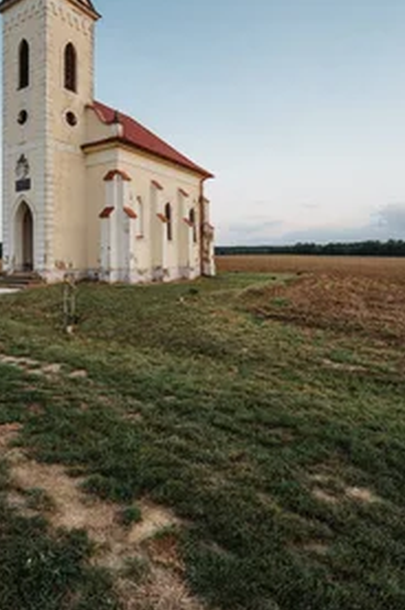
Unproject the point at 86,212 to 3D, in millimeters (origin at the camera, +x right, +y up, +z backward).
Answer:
(-5791, 4672, -21095)

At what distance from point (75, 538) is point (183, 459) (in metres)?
1.41

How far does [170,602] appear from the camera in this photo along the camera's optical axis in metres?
2.66

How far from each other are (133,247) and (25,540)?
1853 cm

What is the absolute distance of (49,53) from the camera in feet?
60.0

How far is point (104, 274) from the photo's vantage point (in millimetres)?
20109

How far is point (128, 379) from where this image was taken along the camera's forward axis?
6515 millimetres

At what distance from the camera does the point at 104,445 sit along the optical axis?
4356 millimetres

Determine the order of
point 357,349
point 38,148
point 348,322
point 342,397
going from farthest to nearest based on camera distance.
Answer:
point 38,148 > point 348,322 > point 357,349 > point 342,397

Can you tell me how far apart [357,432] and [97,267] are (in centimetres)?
1710

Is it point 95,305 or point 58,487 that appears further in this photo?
point 95,305

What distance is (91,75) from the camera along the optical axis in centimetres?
2108

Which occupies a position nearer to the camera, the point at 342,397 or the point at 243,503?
the point at 243,503

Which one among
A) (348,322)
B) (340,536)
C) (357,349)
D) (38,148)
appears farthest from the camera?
(38,148)

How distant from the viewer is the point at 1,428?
4.59m

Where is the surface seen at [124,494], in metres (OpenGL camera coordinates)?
(-0.64, -1.40, -3.62)

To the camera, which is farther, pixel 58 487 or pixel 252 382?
pixel 252 382

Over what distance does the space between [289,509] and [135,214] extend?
18028mm

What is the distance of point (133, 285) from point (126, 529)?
16244 mm

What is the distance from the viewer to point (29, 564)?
273 centimetres

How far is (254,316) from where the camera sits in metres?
12.5

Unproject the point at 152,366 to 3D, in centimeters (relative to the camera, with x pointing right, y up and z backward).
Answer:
(-87, -91, -740)

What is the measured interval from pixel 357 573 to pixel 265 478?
1.09 m
